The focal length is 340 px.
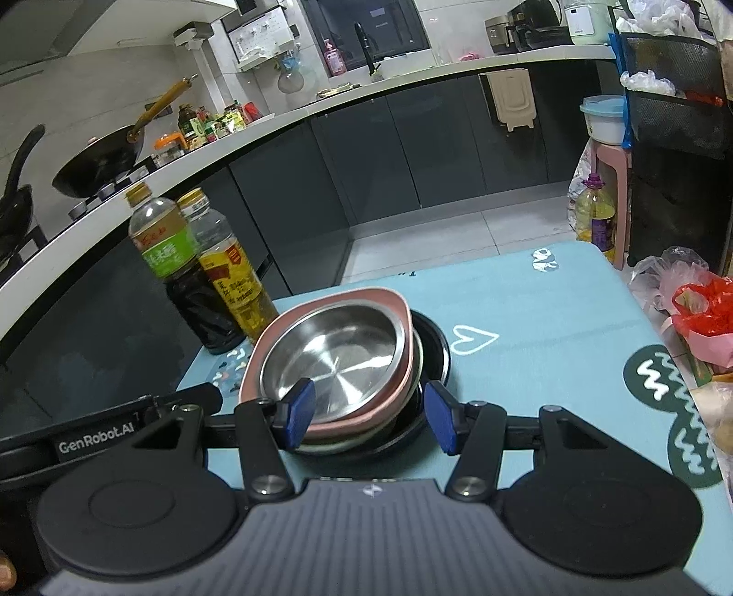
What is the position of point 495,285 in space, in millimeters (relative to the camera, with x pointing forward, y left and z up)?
(383, -148, 21)

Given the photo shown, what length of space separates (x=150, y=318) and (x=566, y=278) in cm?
65.5

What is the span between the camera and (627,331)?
0.851 ft

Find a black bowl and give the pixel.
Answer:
[437, 348]

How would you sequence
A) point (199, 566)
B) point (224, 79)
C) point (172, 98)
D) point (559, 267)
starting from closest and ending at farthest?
point (199, 566)
point (559, 267)
point (172, 98)
point (224, 79)

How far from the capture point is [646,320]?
25.7 cm

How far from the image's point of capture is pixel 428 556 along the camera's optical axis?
0.130ft

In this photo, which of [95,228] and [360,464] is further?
[95,228]

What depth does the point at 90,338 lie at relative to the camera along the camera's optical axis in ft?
1.294

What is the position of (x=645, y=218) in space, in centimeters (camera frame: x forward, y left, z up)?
(79.2, -87.5, 26.9)

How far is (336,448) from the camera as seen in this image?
212mm

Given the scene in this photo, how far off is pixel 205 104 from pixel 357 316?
1747 millimetres

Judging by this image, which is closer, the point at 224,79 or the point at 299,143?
the point at 299,143

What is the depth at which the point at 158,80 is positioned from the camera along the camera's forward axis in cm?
112.7

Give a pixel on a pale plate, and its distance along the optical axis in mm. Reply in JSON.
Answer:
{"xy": [418, 361], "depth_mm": 238}

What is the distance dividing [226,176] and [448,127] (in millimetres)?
1063

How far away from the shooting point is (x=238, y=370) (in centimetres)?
41.5

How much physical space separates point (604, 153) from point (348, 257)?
49.76 inches

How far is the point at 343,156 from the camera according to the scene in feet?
5.089
